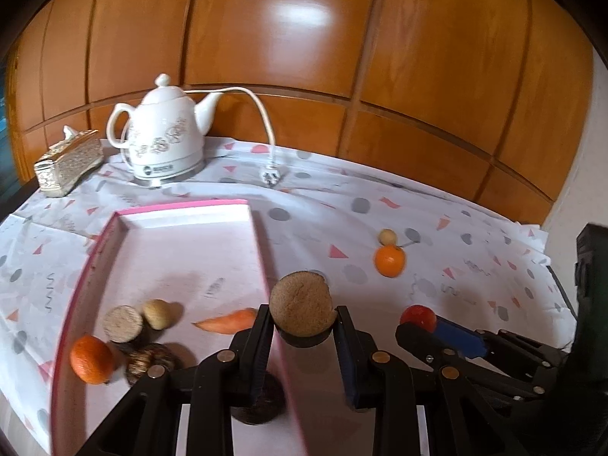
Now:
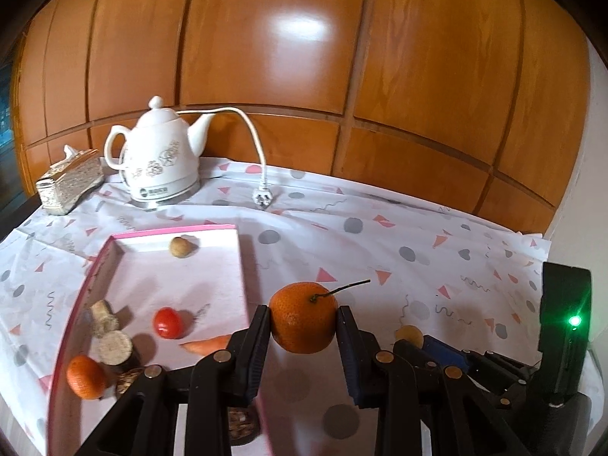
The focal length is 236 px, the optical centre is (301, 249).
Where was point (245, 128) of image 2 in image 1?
[253, 108]
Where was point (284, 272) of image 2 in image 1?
[297, 248]
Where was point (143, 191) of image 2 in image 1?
[146, 169]
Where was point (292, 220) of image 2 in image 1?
[301, 199]
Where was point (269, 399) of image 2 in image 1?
[293, 372]
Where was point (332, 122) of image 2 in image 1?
[339, 105]
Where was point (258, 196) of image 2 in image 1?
[266, 174]
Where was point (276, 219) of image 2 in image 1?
[285, 197]
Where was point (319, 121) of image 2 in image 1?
[326, 104]
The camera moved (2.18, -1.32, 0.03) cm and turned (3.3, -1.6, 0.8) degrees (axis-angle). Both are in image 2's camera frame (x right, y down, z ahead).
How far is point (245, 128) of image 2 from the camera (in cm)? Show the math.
Same point in image 1: (253, 108)
Lens distortion: too large to triangulate
Estimated depth: about 43.7 cm
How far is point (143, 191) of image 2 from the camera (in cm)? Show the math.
Same point in image 1: (146, 169)
Lens distortion: too large to triangulate
Estimated depth: about 33.8 cm
